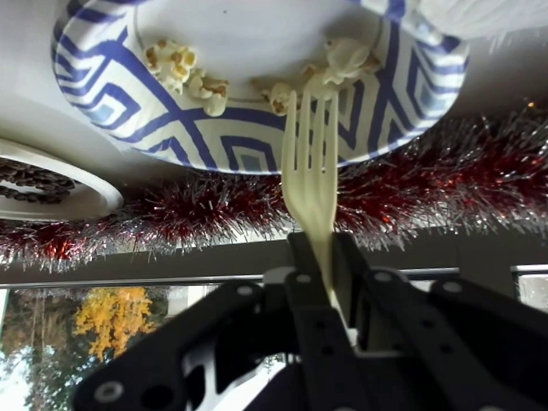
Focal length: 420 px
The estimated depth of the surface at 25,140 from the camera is 28.3 centimeters.
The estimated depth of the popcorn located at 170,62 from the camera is 17.2 centimeters.
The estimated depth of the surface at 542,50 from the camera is 18.8 centimeters.
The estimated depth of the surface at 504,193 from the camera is 24.3 centimeters.
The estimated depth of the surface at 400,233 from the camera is 29.0 centimeters.
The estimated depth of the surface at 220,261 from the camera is 56.5 centimeters.
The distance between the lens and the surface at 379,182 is 26.9 centimeters.
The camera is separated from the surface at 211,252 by 57.4 centimeters.
